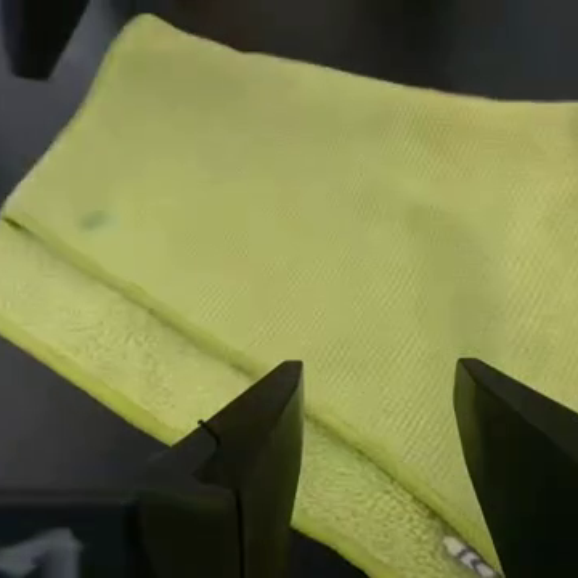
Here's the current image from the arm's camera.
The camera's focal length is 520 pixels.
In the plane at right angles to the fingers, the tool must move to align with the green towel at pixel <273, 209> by 3.1 centimetres left and 1.6 centimetres up.
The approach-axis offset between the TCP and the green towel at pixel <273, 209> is 9.9 centimetres.
